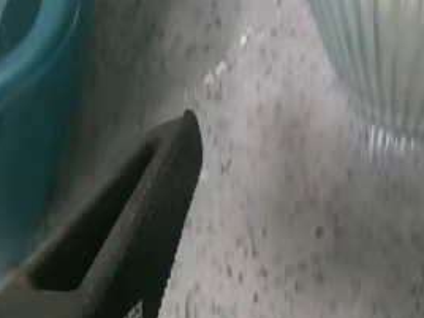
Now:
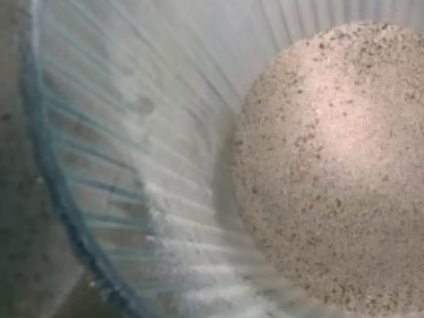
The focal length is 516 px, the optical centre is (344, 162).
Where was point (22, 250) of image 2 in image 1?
[128, 66]
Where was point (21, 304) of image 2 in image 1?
[128, 108]
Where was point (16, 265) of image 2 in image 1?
[123, 77]
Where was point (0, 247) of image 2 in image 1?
[109, 64]
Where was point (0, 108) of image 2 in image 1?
out of view
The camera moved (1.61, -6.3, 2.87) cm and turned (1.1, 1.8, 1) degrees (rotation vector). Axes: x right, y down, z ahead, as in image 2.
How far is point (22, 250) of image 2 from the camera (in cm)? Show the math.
Match in image 1: (128, 66)
Lens distortion: small
Corrected for the turn = (128, 66) rotated by (-1.1, -1.8, -1) degrees = (108, 79)
Parallax in y = 79 − 250 = -171 px
Pixels from centre = 79 − 162 = -83 px
Depth = (focal length × move down − pixels from centre × move ahead) ÷ parallax = (516 × (-6.3) − (-83) × 2.87) ÷ (-171) = (-3250.8 − (-238.21)) ÷ (-171) = -3012.59 ÷ (-171) = 17.6 cm
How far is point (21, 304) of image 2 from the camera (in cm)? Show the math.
Match in image 1: (128, 108)
Lens distortion: small
Corrected for the turn = (128, 108) rotated by (-1.1, -1.8, -1) degrees = (108, 121)
Parallax in y = 121 − 304 = -183 px
Pixels from centre = 121 − 162 = -41 px
Depth = (focal length × move down − pixels from centre × move ahead) ÷ parallax = (516 × (-6.3) − (-41) × 2.87) ÷ (-183) = (-3250.8 − (-117.67)) ÷ (-183) = -3133.13 ÷ (-183) = 17.1 cm
